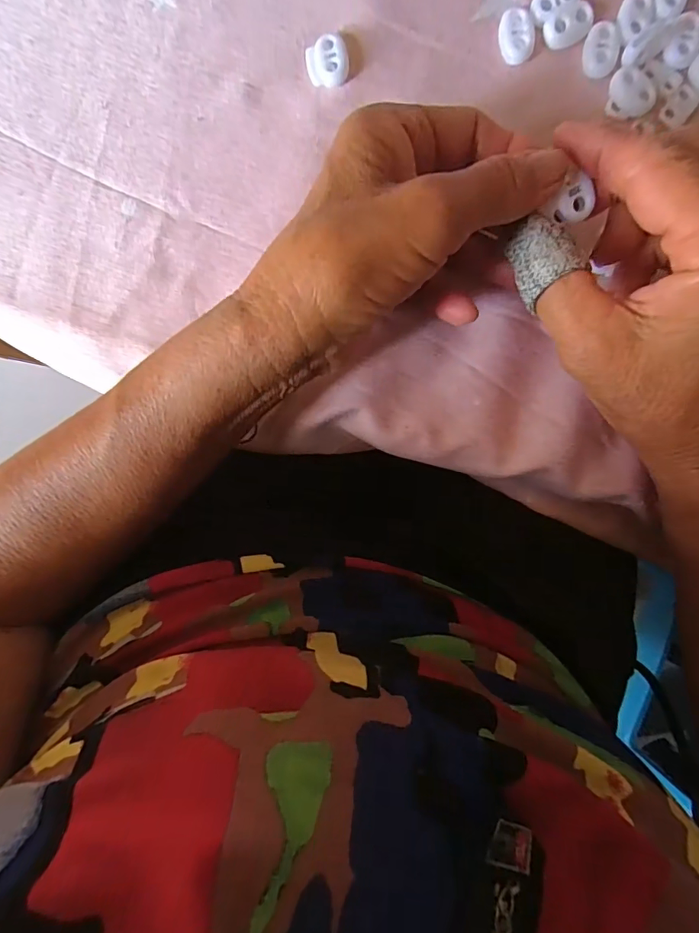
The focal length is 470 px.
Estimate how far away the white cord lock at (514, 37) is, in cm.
21.5
